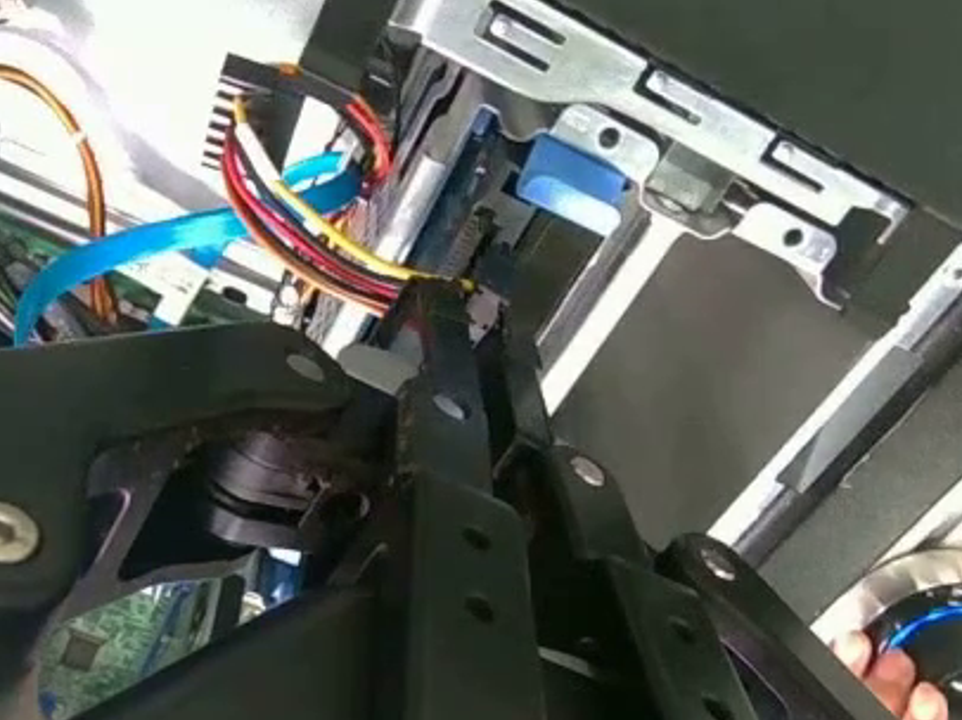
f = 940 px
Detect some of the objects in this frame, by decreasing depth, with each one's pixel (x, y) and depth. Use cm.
blue flat SATA cable: [216, 228], 20.7 cm
blue plastic latch: [584, 190], 14.4 cm

